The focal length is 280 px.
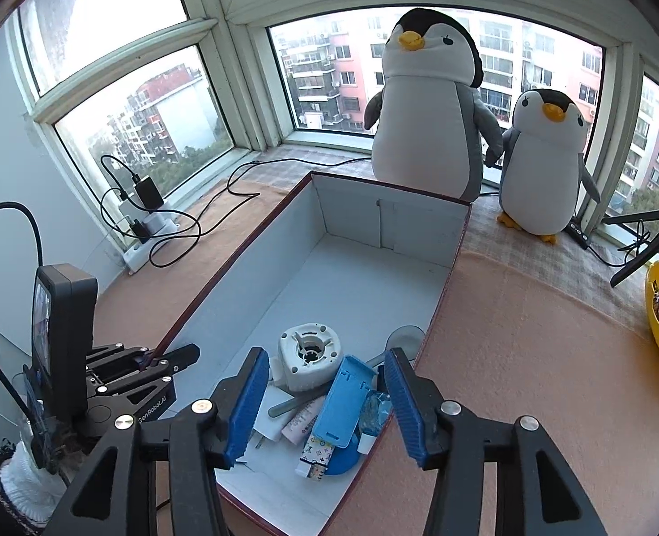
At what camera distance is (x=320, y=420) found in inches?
7.66

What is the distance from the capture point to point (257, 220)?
0.448 meters

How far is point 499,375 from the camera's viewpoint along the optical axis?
0.224m

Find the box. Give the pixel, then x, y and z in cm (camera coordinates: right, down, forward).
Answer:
[350, 280], at (2.6, 1.5, 33.3)

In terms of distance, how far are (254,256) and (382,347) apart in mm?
160

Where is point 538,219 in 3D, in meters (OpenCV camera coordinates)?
(0.293, -0.073, 0.302)

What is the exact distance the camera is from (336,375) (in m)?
0.222

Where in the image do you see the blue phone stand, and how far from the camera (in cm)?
(345,403), 21.1 cm

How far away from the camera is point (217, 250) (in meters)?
0.418

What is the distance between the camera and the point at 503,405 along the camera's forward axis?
0.204 metres

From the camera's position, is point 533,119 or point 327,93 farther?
point 327,93

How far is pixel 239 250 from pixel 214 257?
18.2 centimetres

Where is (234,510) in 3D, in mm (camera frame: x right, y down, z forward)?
(-91, 230, 176)

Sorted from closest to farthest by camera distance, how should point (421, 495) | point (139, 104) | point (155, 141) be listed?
point (421, 495) < point (139, 104) < point (155, 141)

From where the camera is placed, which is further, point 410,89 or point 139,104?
point 139,104

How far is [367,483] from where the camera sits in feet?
0.609

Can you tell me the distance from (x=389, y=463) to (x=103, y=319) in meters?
0.499

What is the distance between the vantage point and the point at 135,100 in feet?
1.264

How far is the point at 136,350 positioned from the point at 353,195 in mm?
280
